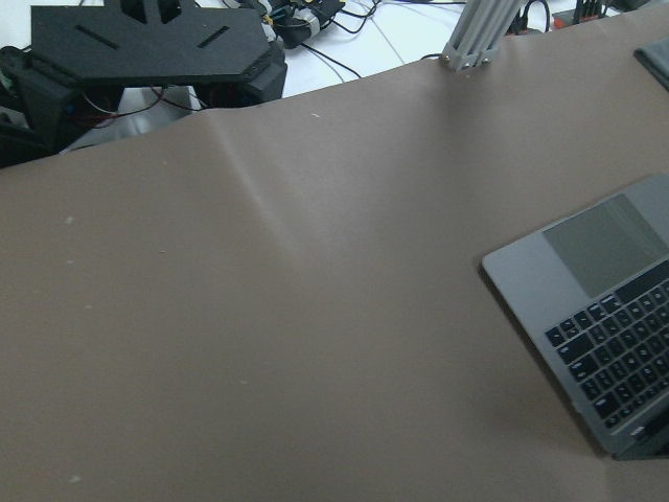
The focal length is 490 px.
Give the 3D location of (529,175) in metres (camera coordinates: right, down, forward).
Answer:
(0.227, -0.092, 0.567)

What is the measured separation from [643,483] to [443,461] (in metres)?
0.18

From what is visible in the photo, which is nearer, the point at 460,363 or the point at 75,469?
the point at 75,469

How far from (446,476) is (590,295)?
0.782 feet

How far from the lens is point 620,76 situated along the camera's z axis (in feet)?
2.25

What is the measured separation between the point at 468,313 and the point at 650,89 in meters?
0.48

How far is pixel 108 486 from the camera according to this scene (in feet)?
1.15

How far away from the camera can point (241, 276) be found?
0.44 m

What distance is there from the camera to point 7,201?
43.6 cm

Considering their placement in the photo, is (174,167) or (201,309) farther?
(174,167)

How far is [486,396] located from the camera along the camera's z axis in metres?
0.43

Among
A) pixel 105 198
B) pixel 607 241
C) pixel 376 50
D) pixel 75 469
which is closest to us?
pixel 75 469

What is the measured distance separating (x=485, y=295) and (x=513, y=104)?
0.28 metres

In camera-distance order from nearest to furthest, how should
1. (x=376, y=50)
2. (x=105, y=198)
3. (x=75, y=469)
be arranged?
(x=75, y=469) < (x=105, y=198) < (x=376, y=50)

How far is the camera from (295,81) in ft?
2.34

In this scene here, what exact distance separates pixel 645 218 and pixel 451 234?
24.1 centimetres

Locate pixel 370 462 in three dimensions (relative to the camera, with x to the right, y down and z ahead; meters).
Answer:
(0.029, 0.168, 0.391)

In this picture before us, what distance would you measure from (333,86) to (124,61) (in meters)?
0.23

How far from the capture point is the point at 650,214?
561 millimetres

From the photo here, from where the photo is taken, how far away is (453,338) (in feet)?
1.49

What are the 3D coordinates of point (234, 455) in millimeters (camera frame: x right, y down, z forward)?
(-77, 155, 375)

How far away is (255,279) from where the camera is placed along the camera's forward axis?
0.45m

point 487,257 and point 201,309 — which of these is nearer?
point 201,309
